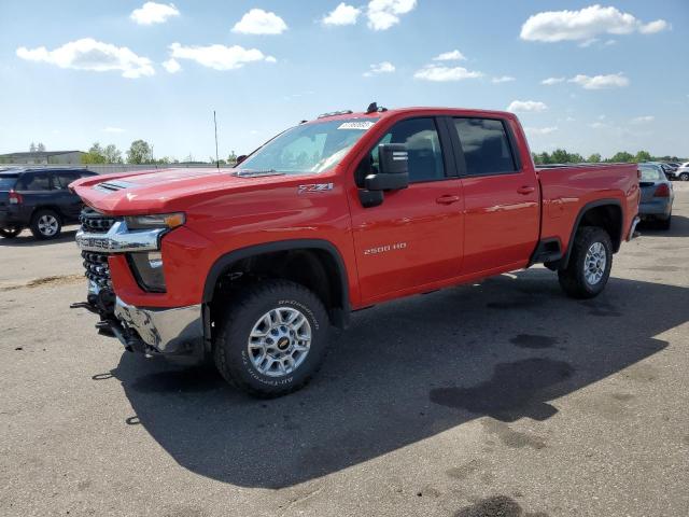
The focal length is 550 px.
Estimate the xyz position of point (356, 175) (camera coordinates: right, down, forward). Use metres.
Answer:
(0.09, -0.61, 4.03)

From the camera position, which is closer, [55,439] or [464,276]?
[55,439]

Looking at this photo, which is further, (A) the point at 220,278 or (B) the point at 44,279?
(B) the point at 44,279

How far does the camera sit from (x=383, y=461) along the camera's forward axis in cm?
303

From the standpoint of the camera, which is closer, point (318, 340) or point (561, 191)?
point (318, 340)

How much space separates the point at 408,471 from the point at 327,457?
0.47m

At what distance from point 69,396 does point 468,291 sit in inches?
181

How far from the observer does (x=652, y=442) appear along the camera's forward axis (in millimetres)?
3146

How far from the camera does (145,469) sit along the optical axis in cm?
302

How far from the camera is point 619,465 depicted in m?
2.92

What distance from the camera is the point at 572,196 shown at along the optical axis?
5719mm

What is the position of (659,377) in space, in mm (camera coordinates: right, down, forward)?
(2319, 876, 4051)

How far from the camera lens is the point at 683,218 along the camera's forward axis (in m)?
14.6

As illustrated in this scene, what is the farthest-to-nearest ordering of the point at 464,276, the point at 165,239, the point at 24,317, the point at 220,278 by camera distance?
the point at 24,317 → the point at 464,276 → the point at 220,278 → the point at 165,239

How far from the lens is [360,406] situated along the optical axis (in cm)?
373

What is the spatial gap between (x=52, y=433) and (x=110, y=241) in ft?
4.10

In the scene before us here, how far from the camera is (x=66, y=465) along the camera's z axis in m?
3.06

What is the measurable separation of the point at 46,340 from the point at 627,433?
4896mm

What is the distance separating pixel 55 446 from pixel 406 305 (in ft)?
12.8

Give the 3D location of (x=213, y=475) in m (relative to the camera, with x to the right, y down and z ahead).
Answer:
(-0.70, 1.16, 2.95)

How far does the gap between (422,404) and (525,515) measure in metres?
1.24

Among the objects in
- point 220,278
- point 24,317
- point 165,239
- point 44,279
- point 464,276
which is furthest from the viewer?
point 44,279

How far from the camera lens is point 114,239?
134 inches
